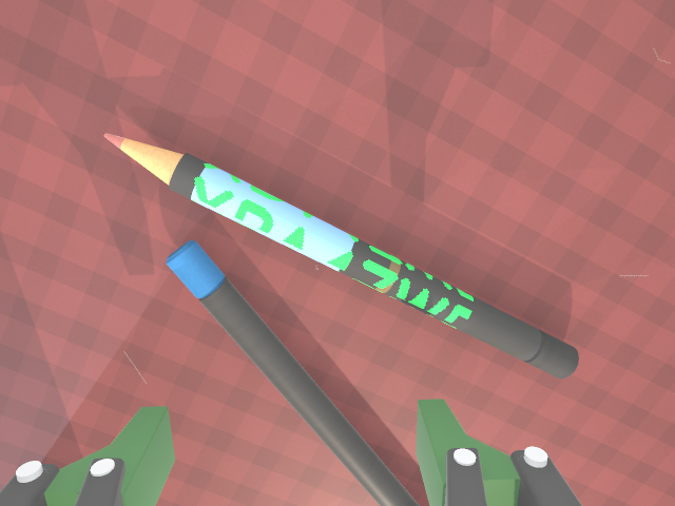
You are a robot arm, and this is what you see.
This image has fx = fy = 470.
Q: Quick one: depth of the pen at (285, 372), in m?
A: 0.133 m
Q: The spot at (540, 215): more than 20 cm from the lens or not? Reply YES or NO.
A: NO
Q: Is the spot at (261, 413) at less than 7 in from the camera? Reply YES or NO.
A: YES
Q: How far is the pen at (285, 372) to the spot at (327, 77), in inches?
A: 3.2 in
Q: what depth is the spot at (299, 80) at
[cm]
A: 11.9 cm
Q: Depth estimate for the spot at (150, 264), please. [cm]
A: 13.2 cm
